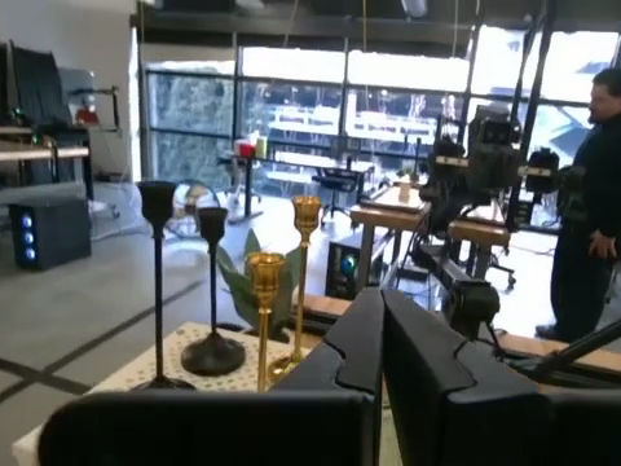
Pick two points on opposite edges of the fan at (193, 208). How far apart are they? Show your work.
True size ≈ 65.5 cm
Edges: (184, 239), (202, 182)
Apparent size = sqrt((202 - 184)^2 + (239 - 182)^2) = 60 px
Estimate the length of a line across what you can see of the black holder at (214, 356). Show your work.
True size ≈ 17.7 cm
Edges: (213, 207), (213, 376)
Apparent size = 376 - 207 = 169 px
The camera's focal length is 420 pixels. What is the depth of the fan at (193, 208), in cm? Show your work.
Distance = focal length * true size / apparent size = 420 * 65.5 / 60 = 458.5 cm
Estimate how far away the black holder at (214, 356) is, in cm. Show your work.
Distance = focal length * true size / apparent size = 420 * 17.7 / 169 = 44.0 cm
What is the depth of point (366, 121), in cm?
484.0
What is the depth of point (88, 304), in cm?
282.6
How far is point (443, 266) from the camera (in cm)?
85.3
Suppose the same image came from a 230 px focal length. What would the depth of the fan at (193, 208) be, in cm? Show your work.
Distance = focal length * true size / apparent size = 230 * 65.5 / 60 = 251.1 cm
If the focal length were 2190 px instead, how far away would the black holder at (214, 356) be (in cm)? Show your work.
Distance = focal length * true size / apparent size = 2190 * 17.7 / 169 = 229.4 cm
